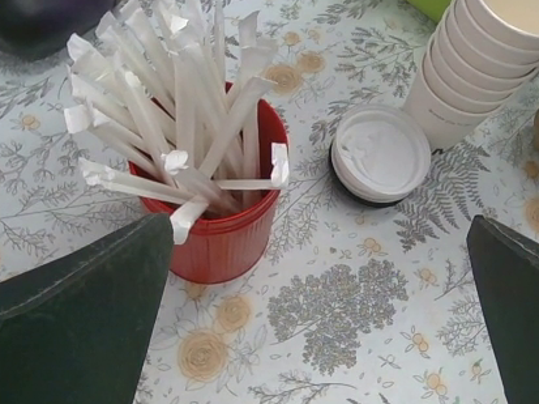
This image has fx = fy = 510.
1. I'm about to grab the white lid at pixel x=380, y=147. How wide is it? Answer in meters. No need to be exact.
0.09 m, roughly.
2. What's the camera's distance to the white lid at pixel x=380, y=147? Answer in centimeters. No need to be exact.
Roughly 49 cm.
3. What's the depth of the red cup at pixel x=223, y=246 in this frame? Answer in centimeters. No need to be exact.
Close to 36 cm.
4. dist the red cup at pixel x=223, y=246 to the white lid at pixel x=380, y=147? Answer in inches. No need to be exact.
Best guess: 8 in.
